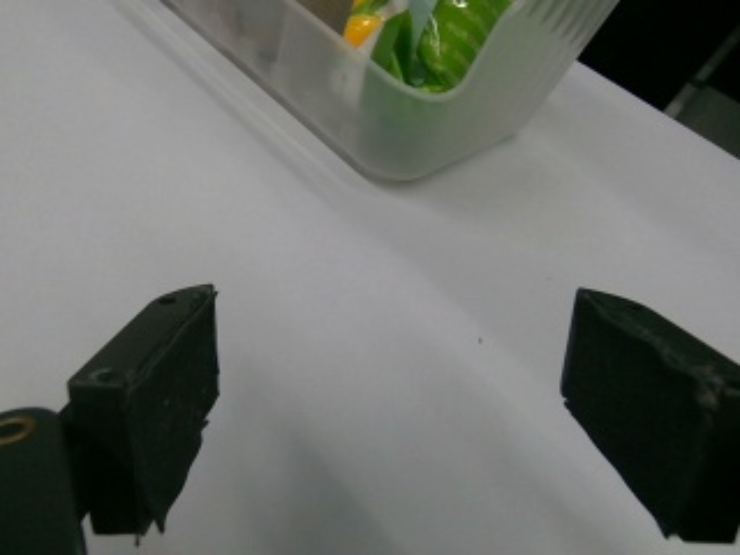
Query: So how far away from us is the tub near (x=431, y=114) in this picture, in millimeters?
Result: 195
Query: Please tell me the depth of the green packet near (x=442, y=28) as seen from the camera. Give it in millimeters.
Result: 185
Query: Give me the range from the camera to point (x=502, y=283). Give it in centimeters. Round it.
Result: 21
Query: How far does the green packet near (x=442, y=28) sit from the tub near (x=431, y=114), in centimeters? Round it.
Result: 3
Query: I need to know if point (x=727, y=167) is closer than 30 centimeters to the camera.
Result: No.
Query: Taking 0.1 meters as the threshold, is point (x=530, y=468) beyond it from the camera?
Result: Yes.
